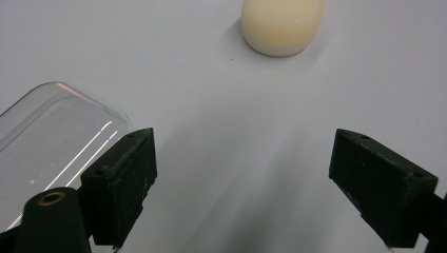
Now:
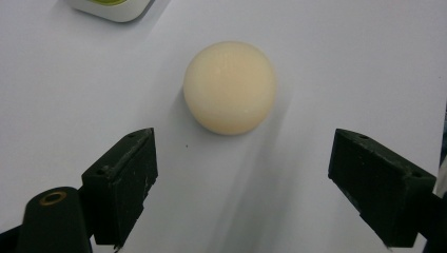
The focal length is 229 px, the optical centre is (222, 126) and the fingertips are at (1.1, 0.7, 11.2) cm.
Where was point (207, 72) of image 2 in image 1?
out of view
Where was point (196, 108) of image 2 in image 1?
[247, 18]
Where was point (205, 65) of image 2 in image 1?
out of view
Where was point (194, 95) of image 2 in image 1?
[248, 7]
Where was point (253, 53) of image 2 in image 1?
out of view
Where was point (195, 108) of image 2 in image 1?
[246, 19]
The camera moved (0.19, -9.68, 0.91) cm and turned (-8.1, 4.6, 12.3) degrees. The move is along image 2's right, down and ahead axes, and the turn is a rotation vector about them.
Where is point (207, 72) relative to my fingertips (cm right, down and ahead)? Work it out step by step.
In image 1: out of view, so can't triangulate
Estimated depth ≈ 15.3 cm
Right of the camera = (x - centre x) * depth / focal length = (207 - 222) * 15.3 / 229 = -1.0 cm
Down from the camera = (y - centre y) * depth / focal length = (72 - 126) * 15.3 / 229 = -3.6 cm
From the fingertips = (right, down, depth) - fingertips = (-1.0, -3.6, 15.3) - (1.1, 0.7, 11.2) = (-2.1, -4.3, 4.1) cm
Is that point where the fingertips would close? no
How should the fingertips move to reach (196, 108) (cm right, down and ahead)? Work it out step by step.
In image 1: (247, 18)
Lens distortion: small
Corrected for the turn = (247, 18) rotated by (8.1, -4.6, -12.3) degrees = (201, -25)
Shift in y = -25 - 108 = -133 px
Pixels from centre = -25 - 126 = -151 px
Depth = (focal length * move down - pixels from centre * move ahead) / shift = (229 * (-9.68) - (-151) * 0.91) / (-133) = (-2216.72 - (-137.41)) / (-133) = -2079.31 / (-133) = 15.6 cm
Right of the camera = (x - centre x) * depth / focal length = (196 - 222) * 15.6 / 229 = -1.8 cm
Down from the camera = (y - centre y) * depth / focal length = (108 - 126) * 15.6 / 229 = -1.2 cm
From the fingertips = (right, down, depth) - fingertips = (-1.8, -1.2, 15.6) - (1.1, 0.7, 11.2) = (-2.9, -1.9, 4.4) cm
Is that point where the fingertips would close? no
